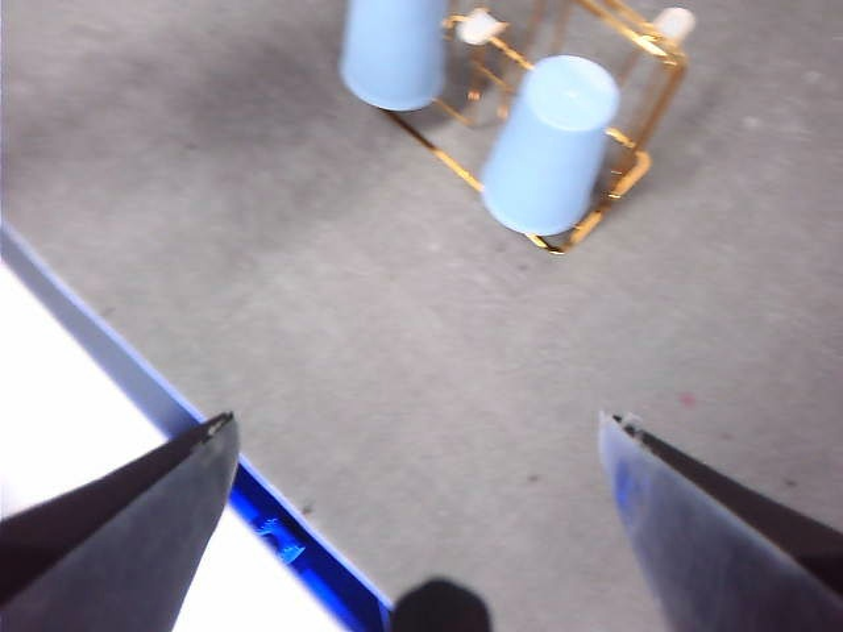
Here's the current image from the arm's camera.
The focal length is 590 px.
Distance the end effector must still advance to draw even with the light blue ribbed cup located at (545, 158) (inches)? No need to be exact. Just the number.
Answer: 11
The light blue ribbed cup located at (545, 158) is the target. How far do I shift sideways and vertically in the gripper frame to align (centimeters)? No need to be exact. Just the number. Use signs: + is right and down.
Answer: 7, -3
